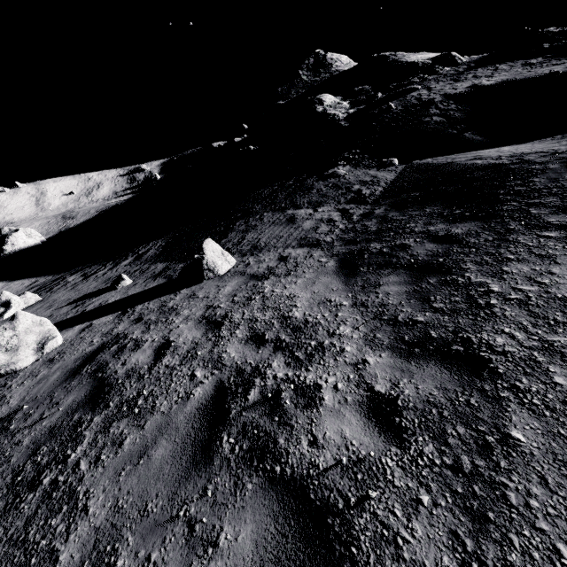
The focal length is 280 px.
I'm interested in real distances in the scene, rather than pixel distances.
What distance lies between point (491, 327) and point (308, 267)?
4.12m

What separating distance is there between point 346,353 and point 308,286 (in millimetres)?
2355

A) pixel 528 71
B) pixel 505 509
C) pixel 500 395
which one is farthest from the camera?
pixel 528 71

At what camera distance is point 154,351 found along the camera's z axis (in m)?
5.33

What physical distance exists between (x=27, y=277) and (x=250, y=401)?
3021cm

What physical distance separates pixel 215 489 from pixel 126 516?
892 mm

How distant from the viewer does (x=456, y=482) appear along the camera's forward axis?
211cm

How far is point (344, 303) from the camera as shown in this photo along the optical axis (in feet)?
16.1

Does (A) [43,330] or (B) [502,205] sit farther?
(A) [43,330]

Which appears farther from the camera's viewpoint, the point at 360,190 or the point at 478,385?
the point at 360,190

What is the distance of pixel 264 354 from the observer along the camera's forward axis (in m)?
4.21

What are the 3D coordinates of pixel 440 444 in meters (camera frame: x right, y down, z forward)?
(1.32, 1.35, 2.38)

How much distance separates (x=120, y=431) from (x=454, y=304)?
468cm

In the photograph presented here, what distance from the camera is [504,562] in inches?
66.4

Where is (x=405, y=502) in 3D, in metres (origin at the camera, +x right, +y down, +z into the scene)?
(0.90, 1.62, 2.09)

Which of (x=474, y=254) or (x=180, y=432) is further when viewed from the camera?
(x=474, y=254)

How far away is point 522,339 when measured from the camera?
2.96 meters

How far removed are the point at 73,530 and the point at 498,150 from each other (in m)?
15.9

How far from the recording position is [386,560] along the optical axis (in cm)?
185

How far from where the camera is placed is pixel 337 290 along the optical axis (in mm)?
5418

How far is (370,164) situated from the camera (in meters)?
15.7

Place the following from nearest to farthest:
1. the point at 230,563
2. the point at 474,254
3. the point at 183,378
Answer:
the point at 230,563, the point at 183,378, the point at 474,254

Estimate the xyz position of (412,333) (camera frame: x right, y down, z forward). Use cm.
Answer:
(166, 65, 365)
